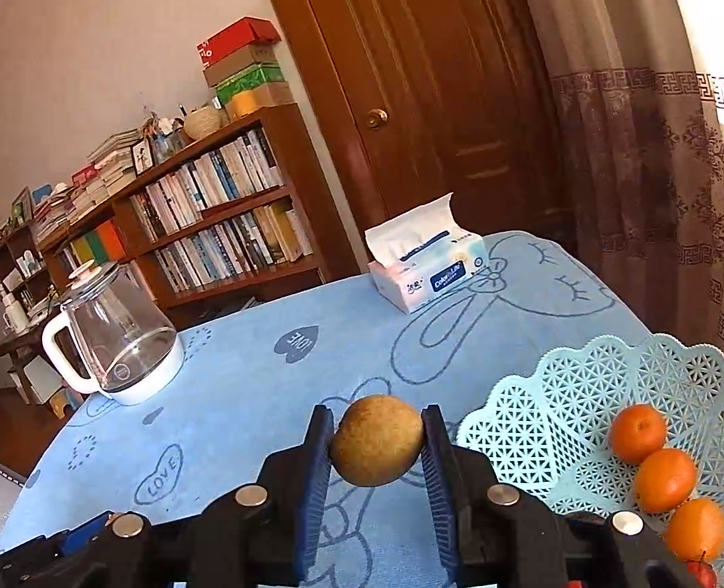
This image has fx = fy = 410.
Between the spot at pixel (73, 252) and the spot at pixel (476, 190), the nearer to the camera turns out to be the spot at pixel (476, 190).
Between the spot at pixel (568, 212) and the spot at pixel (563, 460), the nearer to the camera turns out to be the spot at pixel (563, 460).
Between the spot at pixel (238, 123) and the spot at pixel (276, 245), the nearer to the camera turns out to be the spot at pixel (238, 123).
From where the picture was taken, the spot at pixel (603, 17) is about 61 cm away.
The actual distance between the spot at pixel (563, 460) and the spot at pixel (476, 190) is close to 122 cm.
